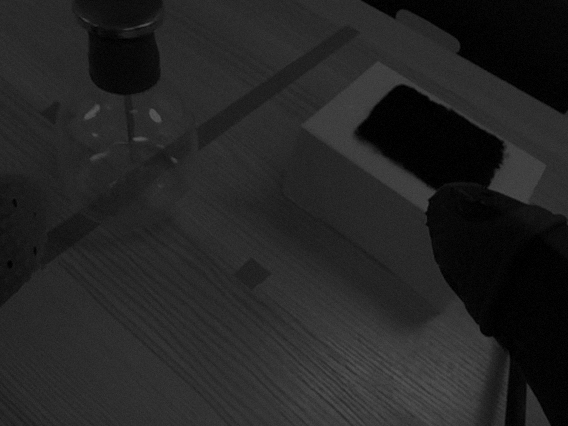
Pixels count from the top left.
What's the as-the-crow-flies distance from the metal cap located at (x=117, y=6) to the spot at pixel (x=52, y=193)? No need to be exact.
Roughly 167 millimeters in a straight line.
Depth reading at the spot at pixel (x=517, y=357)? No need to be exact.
Estimated at 92 millimeters.
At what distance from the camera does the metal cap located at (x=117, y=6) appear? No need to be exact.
Its depth is about 239 millimeters.
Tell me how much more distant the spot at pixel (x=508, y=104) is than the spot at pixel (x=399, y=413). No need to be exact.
by 209 millimeters
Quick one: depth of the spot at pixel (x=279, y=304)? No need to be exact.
Looks like 335 millimeters.
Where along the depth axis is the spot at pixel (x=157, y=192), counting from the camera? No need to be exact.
Around 312 millimeters.
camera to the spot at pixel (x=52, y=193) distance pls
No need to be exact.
Looks like 348 millimeters.
